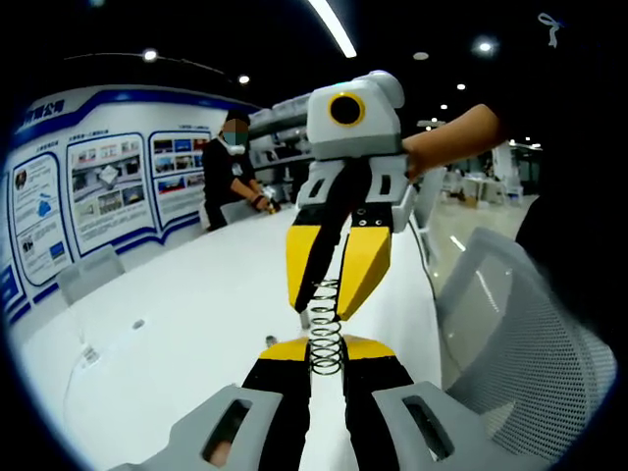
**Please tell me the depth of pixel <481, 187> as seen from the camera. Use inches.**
151.0 inches.

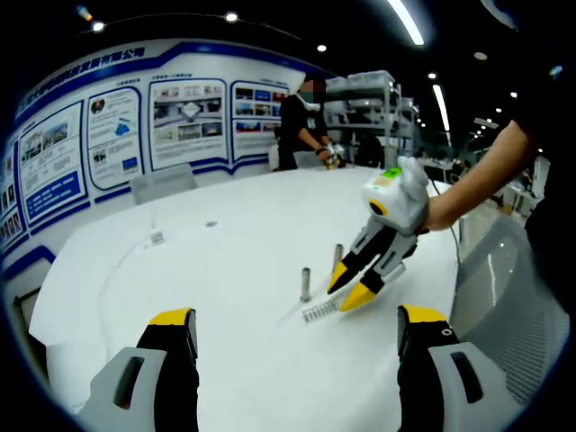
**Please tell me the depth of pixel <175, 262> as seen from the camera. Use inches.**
13.8 inches.

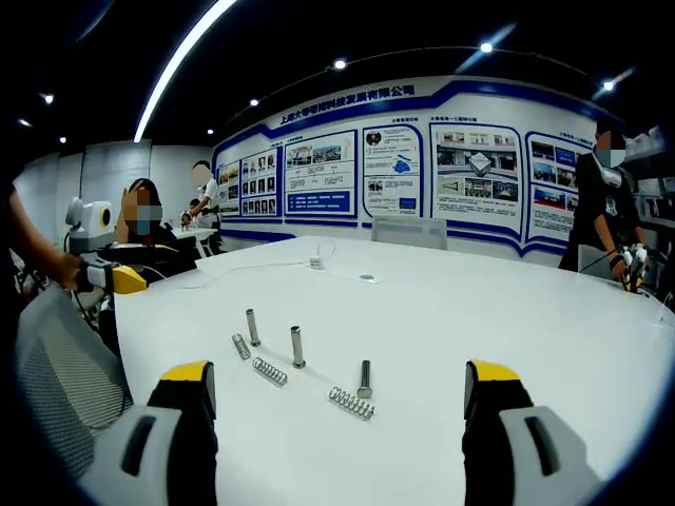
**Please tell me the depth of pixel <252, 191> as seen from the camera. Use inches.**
135.3 inches.

